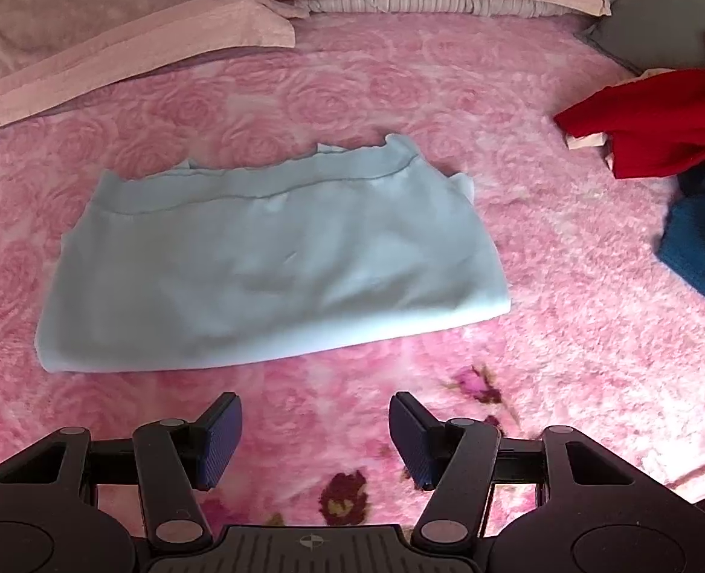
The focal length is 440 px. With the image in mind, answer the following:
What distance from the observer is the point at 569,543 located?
52mm

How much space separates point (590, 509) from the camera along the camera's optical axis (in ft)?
0.195

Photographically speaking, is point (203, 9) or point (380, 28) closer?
point (203, 9)

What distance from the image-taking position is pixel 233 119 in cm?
59.4

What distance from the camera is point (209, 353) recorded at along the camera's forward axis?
0.398m

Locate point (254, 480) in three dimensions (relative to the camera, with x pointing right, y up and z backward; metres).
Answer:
(-0.081, -0.165, -0.350)

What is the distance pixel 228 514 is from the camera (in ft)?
1.090

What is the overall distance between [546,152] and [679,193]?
0.781 ft

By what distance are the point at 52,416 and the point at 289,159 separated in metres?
0.414

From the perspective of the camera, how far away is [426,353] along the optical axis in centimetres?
41.5

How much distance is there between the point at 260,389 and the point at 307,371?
0.046 meters

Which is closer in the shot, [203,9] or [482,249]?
[482,249]

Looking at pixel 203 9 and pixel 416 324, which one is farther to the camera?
pixel 203 9

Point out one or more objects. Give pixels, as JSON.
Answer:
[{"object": "red garment", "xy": [685, 118]}]

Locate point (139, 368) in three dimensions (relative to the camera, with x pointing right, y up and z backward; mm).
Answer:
(-202, -79, -391)

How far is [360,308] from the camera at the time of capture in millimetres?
410

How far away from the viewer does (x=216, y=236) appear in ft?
1.540

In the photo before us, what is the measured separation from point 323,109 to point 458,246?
304mm
